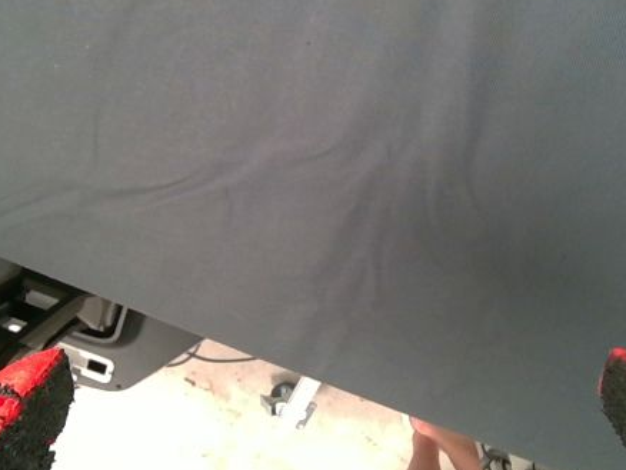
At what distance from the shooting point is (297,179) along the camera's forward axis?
0.946ft

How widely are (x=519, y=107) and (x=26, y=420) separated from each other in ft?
0.816

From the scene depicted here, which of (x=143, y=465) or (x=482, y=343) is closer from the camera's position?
(x=482, y=343)

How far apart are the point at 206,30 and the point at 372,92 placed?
0.280 ft

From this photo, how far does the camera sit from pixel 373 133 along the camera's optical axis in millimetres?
276

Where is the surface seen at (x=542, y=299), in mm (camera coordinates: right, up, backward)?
(125, -35, -305)

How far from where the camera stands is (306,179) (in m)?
0.288

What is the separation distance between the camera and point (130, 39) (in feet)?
0.864

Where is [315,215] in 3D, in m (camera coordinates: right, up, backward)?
(0.001, 0.011, -0.296)

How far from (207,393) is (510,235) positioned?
1.234m

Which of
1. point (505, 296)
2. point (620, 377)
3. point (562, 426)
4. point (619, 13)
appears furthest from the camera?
point (562, 426)

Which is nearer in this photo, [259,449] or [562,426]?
[562,426]

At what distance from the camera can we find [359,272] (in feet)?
1.011

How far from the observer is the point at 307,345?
330mm

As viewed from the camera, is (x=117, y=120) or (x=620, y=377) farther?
(x=117, y=120)

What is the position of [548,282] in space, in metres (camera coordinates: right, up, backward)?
(0.127, -0.025, -0.301)

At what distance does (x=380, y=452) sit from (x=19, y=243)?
1.302m

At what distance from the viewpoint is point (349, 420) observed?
4.600 feet

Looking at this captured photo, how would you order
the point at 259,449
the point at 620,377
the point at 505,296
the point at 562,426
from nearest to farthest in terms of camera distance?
1. the point at 620,377
2. the point at 505,296
3. the point at 562,426
4. the point at 259,449

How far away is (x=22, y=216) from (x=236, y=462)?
4.373 feet

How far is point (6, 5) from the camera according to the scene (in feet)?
0.852

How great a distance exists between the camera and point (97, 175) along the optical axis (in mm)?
293

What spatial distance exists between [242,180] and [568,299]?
0.188 m
